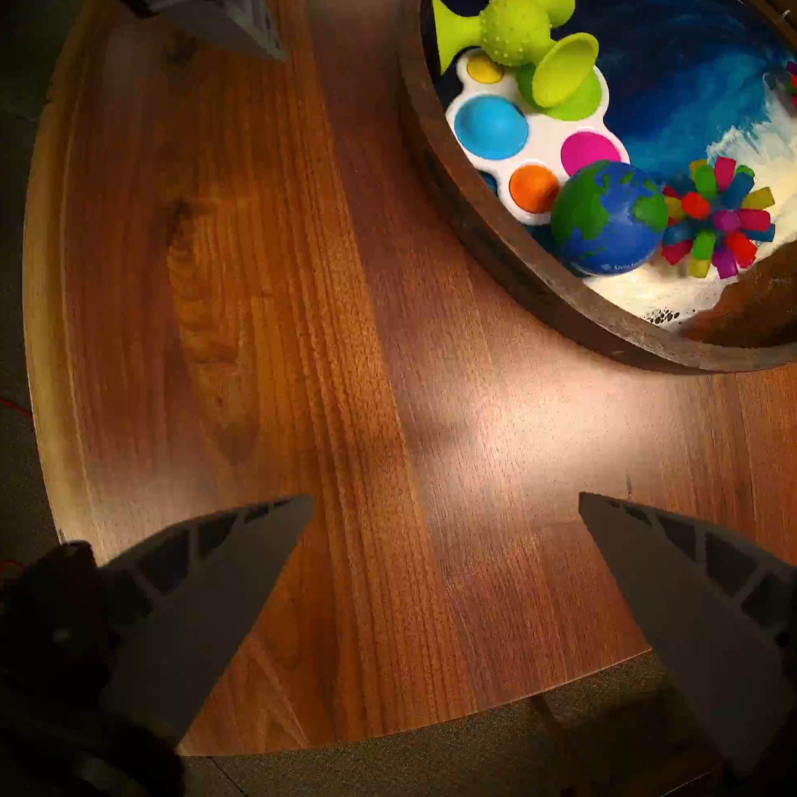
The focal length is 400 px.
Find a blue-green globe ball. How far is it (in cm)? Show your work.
Pixel: (610, 209)
Edge pixels: (582, 273), (633, 166)
Apparent size = √((633 − 582)² + (273 − 166)²) = 119 px
True size ≈ 6.1 cm
Depth = focal length × true size / apparent size = 400 × 6.1 / 119 = 20.5 cm
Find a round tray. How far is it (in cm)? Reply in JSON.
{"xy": [766, 324], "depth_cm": 26.4}
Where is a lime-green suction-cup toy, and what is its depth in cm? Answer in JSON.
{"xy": [512, 27], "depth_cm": 20.0}
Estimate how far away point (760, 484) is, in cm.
27.6
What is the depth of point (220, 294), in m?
0.245
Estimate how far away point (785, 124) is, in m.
0.268
